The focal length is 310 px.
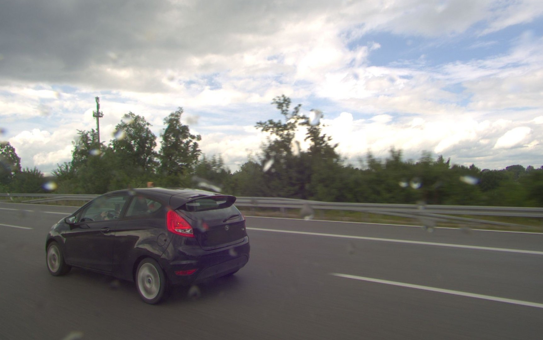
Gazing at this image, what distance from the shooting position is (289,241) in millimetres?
8418

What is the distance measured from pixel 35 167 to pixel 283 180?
43990mm

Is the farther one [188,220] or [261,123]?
[261,123]

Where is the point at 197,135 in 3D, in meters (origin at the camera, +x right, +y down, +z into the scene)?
(-10.45, -4.70, 44.01)

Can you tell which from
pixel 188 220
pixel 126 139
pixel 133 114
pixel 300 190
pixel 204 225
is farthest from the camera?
pixel 133 114

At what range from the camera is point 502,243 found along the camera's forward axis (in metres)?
8.06

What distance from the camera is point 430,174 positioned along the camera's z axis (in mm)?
18504

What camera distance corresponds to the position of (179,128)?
41.7 m

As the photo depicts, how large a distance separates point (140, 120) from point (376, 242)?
5183 cm

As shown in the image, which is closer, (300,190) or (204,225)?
(204,225)

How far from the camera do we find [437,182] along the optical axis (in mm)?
18706

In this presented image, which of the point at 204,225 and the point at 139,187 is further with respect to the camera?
the point at 139,187

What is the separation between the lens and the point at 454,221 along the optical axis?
14.4 meters

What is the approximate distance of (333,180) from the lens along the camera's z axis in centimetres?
2018

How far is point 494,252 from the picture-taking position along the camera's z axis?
22.9 ft

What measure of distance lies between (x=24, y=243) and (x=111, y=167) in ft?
94.4

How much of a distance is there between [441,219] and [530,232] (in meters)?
4.14

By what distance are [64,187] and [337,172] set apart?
105 feet

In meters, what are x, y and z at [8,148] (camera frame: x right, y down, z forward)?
(-59.66, -4.65, 69.78)

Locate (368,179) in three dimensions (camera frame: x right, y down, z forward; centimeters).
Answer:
(572, 57, 1833)

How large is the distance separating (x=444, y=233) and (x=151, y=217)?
9.08 m

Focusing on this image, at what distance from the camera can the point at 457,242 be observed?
8.05 meters

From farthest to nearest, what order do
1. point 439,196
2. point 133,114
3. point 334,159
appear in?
point 133,114 > point 334,159 > point 439,196
